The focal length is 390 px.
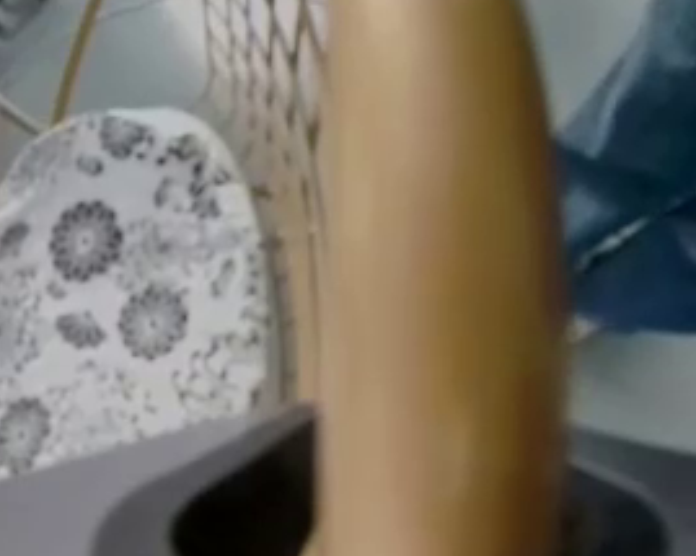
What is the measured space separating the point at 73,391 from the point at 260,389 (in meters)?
0.21

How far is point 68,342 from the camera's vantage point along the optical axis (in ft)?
1.19

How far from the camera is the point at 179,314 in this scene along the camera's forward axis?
347 millimetres

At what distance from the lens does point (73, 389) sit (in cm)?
34.9

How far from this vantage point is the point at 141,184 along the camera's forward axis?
35.6 cm

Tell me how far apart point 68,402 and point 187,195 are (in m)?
0.24

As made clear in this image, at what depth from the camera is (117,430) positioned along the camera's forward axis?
326mm

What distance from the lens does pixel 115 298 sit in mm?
365

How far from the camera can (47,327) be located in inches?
14.35

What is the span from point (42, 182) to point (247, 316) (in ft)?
0.94

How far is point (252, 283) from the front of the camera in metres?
0.32

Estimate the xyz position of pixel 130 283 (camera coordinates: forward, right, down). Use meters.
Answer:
(0.364, -0.214, 0.010)

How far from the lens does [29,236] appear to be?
37.3cm

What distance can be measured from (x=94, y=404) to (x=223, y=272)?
7.34 inches

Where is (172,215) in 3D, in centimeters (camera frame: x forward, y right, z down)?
(35.6, -17.0, -5.6)

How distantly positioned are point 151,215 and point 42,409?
230 millimetres

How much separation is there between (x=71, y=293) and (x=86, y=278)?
0.03 m

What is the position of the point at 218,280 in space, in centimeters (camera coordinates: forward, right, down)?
(33.6, -11.3, 0.4)
